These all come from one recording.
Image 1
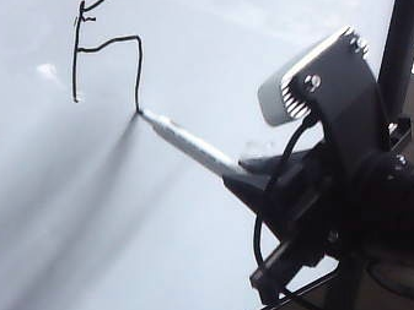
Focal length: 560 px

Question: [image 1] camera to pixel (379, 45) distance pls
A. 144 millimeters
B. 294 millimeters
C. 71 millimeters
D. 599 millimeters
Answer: D. 599 millimeters

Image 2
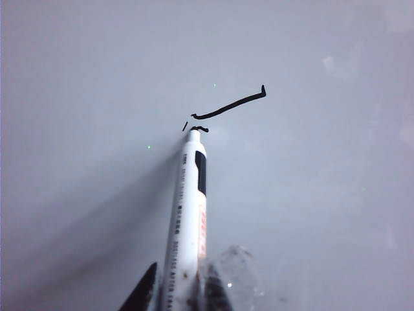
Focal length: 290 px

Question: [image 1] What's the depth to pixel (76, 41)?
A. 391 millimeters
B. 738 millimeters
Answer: A. 391 millimeters

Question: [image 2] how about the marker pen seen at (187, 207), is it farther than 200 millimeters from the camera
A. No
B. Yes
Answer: A. No

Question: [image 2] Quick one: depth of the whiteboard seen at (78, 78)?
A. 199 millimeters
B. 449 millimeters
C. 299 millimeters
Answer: A. 199 millimeters

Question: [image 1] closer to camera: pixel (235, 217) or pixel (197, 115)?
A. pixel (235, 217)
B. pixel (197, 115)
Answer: B. pixel (197, 115)

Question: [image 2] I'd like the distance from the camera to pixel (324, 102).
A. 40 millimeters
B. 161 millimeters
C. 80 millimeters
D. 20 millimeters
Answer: B. 161 millimeters

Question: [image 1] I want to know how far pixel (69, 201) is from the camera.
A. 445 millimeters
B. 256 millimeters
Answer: A. 445 millimeters

